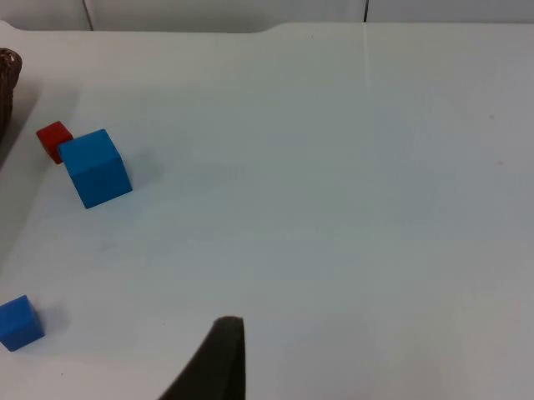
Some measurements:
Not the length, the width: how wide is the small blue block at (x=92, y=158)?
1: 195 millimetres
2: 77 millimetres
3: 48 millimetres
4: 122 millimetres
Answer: 3
